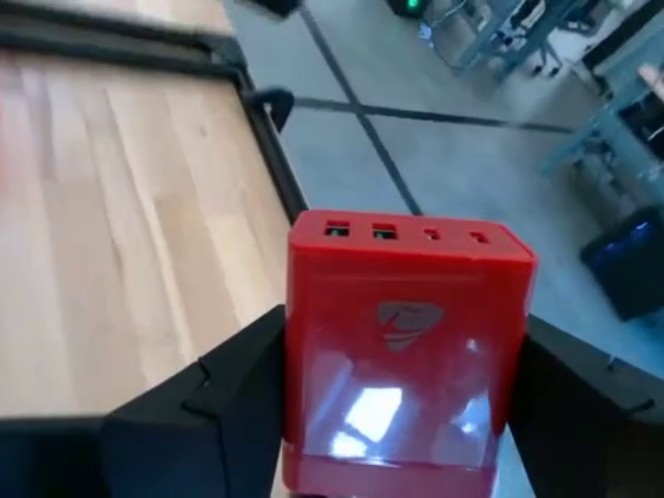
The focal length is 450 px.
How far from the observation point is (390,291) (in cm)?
7.9

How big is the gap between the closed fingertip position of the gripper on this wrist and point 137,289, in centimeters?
36.0

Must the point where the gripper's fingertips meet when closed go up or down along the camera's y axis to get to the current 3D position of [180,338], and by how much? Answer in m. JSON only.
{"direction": "down", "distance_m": 0.062}

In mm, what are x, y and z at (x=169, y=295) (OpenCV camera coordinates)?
(-150, 43, 425)

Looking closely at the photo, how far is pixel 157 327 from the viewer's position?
0.404 metres

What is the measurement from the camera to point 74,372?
356 mm

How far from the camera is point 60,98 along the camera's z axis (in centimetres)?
48.4

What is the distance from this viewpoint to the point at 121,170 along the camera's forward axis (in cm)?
47.2

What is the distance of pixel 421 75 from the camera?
2886mm

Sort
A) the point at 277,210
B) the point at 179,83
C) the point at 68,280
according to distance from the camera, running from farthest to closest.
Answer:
the point at 179,83, the point at 277,210, the point at 68,280

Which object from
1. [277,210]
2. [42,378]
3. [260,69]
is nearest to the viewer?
[42,378]

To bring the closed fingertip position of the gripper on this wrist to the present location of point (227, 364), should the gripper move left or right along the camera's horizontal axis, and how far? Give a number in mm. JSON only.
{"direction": "left", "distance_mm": 33}

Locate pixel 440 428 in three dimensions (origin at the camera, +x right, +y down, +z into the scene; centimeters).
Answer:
(2.1, 3.5, 8.6)

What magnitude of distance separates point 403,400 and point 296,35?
264.6 cm

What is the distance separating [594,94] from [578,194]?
85.35 inches

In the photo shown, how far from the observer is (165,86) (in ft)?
1.853

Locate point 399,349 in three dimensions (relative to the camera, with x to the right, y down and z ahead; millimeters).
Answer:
(12, 18, 82)

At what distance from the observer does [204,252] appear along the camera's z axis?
46.6 cm

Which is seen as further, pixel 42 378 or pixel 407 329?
pixel 42 378

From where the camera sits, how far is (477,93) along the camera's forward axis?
315.8cm

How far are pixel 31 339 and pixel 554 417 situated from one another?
1.281 ft

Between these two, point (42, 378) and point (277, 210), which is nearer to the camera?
point (42, 378)

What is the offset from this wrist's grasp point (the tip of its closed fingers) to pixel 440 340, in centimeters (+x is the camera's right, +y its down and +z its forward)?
(0.4, -0.1, -2.7)

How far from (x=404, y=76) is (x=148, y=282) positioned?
2657mm

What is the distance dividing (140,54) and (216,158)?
159mm

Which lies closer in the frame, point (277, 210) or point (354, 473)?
point (354, 473)

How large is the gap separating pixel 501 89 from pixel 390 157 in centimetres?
174.2
